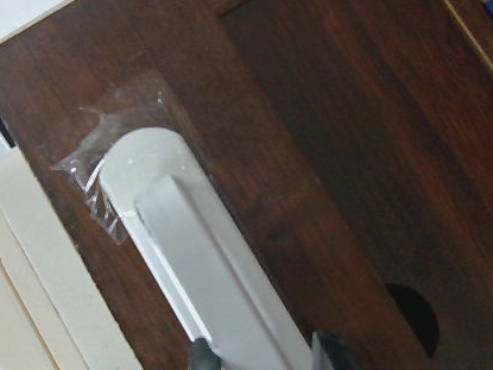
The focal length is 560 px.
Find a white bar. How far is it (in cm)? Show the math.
Position in the image: (200, 254)
Endpoints: (206, 338), (278, 296)
Size in the image = √((278 − 206)² + (338 − 296)²) = 83 px
Real size ≈ 2.4 cm
Distance from the camera = focal length × real size ÷ size in the image = 560 × 2.4 ÷ 83 = 16.2 cm
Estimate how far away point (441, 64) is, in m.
0.25
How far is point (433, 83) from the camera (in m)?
0.25
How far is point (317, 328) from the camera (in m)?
0.19
